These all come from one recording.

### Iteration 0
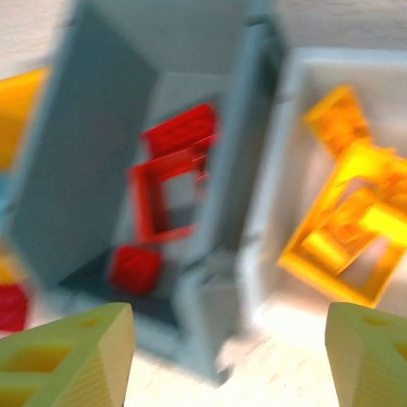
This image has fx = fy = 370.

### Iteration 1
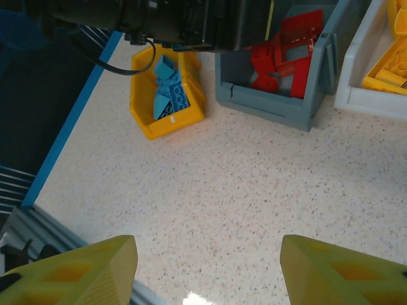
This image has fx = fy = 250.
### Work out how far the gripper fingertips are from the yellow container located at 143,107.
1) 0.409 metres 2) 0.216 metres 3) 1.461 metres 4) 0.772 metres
1

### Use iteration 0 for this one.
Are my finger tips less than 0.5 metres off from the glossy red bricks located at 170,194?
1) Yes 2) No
1

